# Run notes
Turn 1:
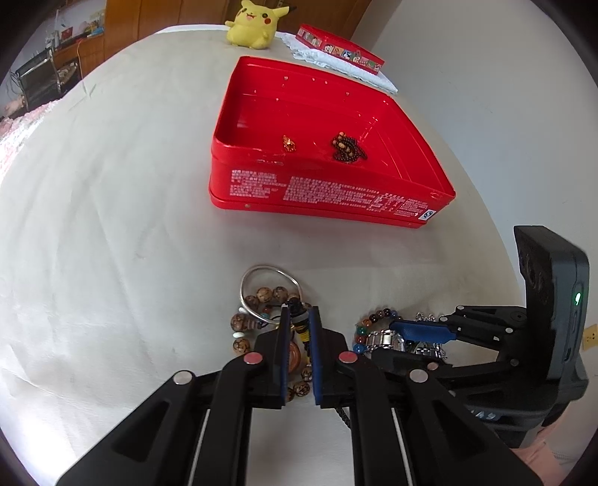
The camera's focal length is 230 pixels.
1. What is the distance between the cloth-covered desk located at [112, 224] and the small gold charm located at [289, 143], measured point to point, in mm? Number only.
201
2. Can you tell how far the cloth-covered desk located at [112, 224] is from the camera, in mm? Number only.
144
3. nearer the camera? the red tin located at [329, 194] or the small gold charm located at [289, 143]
red tin
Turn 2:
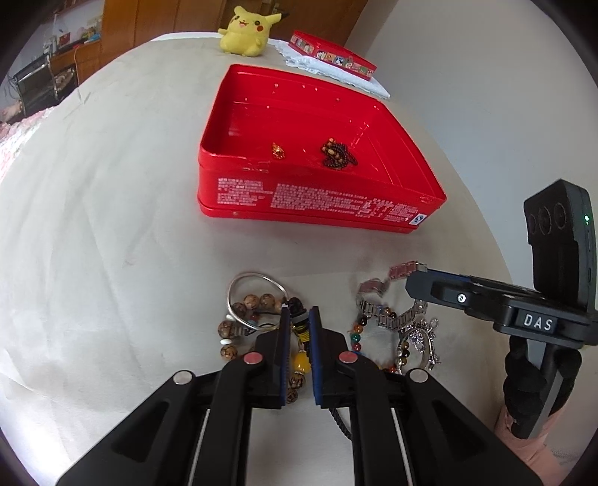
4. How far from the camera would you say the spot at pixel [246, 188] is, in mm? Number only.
162
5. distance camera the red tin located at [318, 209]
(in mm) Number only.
197
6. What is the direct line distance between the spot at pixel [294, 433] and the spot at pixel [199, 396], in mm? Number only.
103
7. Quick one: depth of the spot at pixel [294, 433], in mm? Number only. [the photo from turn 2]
124
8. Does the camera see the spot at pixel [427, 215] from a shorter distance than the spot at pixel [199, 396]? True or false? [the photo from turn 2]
false
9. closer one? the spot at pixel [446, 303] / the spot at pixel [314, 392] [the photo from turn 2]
spot at pixel [314, 392]
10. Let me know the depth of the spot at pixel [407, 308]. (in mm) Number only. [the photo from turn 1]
200
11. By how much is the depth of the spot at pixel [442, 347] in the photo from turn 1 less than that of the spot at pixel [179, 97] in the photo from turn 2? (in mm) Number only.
63
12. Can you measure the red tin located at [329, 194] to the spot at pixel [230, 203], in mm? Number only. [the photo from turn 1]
82
